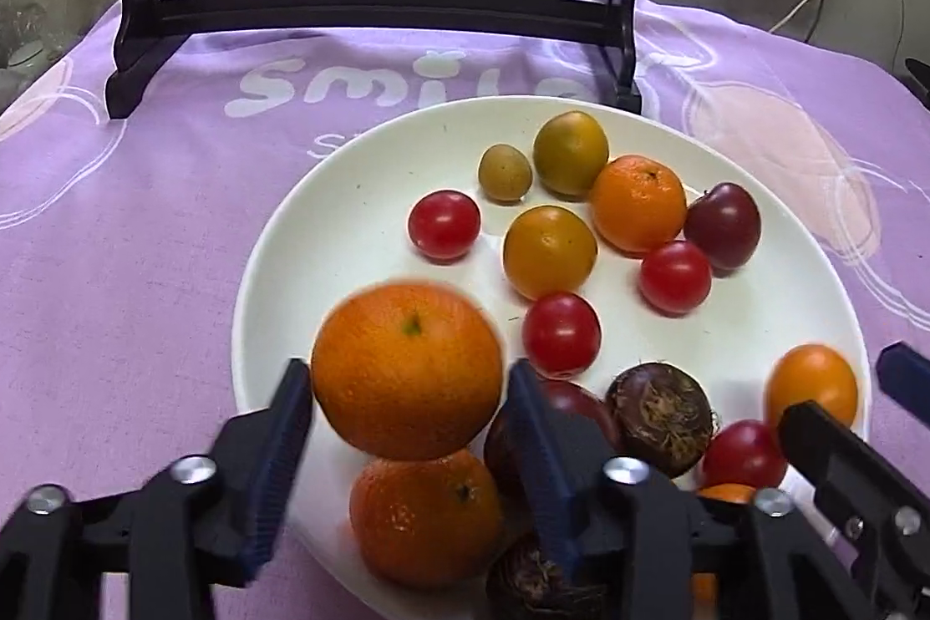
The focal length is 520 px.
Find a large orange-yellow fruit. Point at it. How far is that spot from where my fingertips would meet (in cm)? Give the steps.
Where the fingertips would meet: pixel (407, 381), depth ≈ 13.1 cm
Large orange-yellow fruit: pixel (408, 358), depth ≈ 9.8 cm
Forward = object depth - fingertip depth = 9.8 - 13.1 = -3.3 cm
Right of the fingertips ≈ 0.0 cm
Down from the fingertips ≈ -1.3 cm
Straight-line distance = sqrt(forward^2 + right^2 + down^2) = sqrt((-3.3)^2 + 0.0^2 + (-1.3)^2) = 3.5 cm
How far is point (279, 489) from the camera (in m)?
0.080
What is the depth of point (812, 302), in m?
0.180
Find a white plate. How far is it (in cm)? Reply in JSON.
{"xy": [333, 237], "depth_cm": 21.4}
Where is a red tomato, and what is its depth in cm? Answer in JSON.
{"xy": [561, 328], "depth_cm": 16.5}
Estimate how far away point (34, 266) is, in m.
0.213
